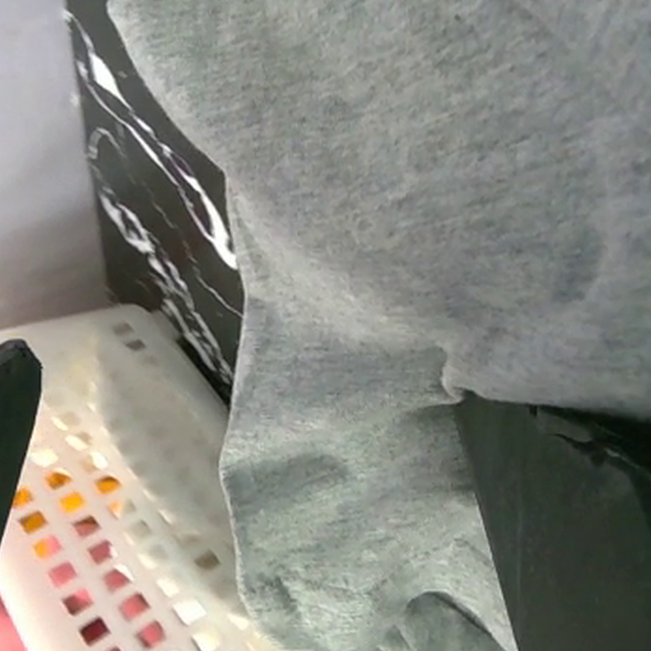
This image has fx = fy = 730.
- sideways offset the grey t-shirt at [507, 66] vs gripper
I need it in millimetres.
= right: 33
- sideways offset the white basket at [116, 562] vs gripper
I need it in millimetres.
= left: 43
